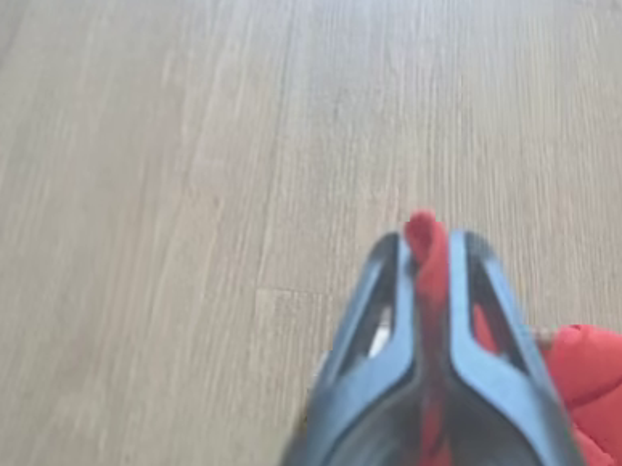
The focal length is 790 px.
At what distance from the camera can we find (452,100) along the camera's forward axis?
59.7 centimetres

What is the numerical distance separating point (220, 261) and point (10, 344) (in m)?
0.124

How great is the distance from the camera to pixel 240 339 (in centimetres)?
49.7

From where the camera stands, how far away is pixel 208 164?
21.69 inches

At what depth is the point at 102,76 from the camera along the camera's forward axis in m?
0.574

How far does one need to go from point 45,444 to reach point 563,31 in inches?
19.31

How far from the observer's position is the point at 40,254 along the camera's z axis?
51.2cm

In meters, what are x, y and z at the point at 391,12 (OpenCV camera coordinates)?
(0.064, -0.181, 0.632)

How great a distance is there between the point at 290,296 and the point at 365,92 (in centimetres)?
17.4

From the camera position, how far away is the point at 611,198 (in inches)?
22.41

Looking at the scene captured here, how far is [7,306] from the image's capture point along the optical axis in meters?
0.496

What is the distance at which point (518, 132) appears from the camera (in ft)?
1.931

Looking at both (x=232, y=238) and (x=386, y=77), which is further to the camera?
(x=386, y=77)

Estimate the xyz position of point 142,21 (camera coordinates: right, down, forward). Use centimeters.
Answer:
(-12.4, -15.8, 60.1)

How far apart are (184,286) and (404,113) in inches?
8.05

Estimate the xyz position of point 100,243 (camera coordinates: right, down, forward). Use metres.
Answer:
(-0.127, 0.005, 0.518)

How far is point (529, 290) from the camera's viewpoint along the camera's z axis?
0.527m

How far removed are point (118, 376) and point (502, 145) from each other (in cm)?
30.7

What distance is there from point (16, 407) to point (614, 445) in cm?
31.7
